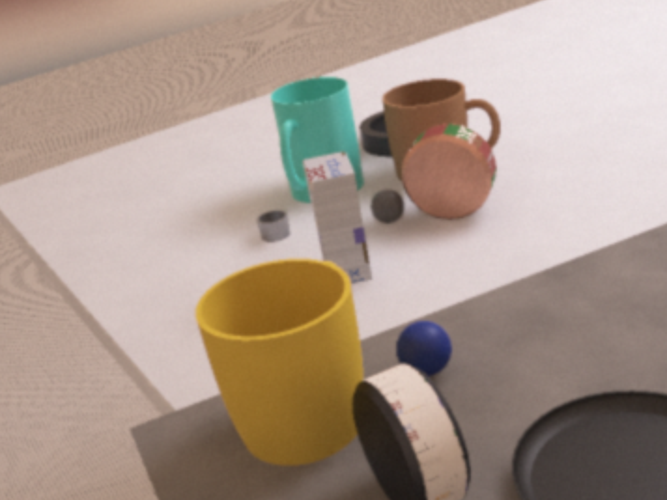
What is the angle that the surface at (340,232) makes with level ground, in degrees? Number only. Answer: 90
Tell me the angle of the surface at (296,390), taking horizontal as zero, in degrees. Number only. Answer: 88
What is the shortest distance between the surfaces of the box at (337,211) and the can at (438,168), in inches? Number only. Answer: 2.7
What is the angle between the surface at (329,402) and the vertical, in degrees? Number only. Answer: 5
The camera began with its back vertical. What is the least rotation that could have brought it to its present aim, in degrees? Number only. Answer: 26
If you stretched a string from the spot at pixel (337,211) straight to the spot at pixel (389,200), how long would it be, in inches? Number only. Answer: 4.6
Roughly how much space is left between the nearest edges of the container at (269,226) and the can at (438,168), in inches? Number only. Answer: 4.6
